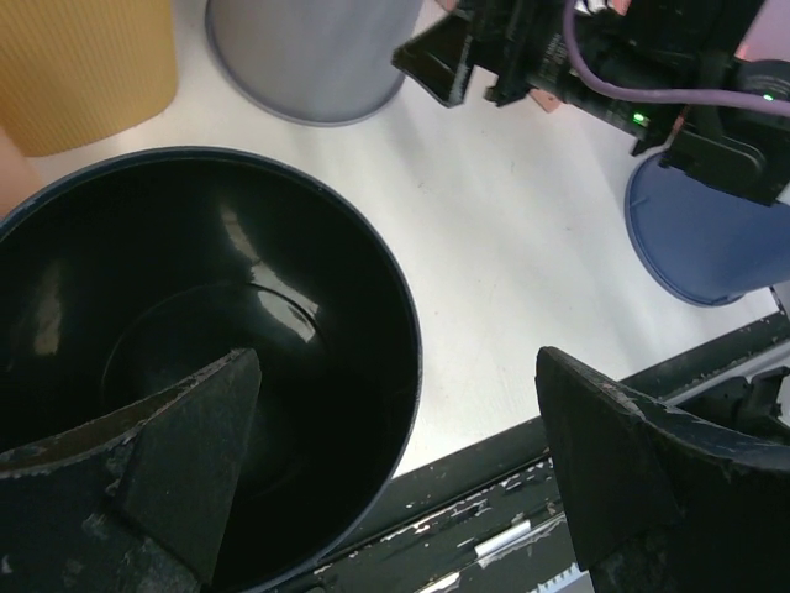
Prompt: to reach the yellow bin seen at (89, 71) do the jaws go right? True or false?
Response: false

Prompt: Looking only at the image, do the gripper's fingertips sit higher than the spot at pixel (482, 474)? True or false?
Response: true

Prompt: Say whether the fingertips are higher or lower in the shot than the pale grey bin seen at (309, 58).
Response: lower

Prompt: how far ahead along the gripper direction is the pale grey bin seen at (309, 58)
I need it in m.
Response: ~0.408 metres

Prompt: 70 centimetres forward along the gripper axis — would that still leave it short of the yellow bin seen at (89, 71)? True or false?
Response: false

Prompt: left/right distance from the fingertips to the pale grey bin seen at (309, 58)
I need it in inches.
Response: 3.5 inches to the left

